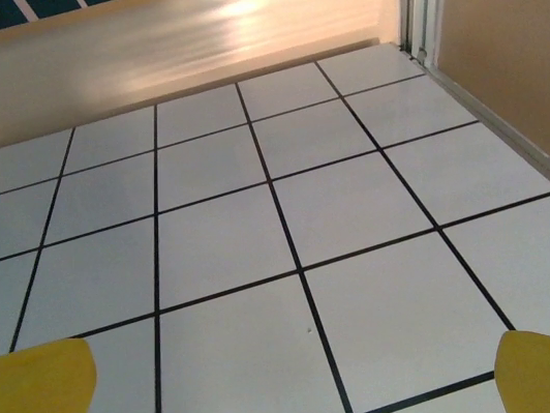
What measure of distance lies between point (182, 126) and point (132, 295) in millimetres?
215

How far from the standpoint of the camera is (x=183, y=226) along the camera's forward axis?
0.33 meters

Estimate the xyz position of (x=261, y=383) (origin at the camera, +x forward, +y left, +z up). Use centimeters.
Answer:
(22.6, 0.8, -9.8)

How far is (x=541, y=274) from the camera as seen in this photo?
0.24 m

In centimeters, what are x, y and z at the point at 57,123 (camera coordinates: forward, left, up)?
(51.0, 27.1, 10.3)

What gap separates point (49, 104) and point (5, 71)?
0.05 metres

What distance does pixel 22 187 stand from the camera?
0.41m

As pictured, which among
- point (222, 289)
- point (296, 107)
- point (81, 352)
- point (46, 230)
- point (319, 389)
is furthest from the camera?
point (296, 107)

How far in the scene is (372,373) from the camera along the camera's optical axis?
219 millimetres

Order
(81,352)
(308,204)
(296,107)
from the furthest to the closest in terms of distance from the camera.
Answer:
(296,107)
(308,204)
(81,352)

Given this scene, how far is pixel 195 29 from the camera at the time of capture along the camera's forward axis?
47.9 cm

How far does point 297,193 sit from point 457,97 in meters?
0.26

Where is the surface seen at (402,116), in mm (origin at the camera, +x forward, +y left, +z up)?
(386, -121, 85)

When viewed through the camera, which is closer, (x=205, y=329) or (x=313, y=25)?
(x=205, y=329)

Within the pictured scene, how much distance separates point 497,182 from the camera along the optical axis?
30.2 centimetres

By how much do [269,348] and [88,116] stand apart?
40.7 cm

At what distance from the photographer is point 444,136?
0.35 metres

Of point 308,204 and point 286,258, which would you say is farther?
point 308,204

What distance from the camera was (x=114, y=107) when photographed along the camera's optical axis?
0.51 meters

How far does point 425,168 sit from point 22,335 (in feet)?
1.06

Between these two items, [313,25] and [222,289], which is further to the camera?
[313,25]

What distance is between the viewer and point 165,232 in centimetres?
32.8

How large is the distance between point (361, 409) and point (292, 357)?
47 millimetres
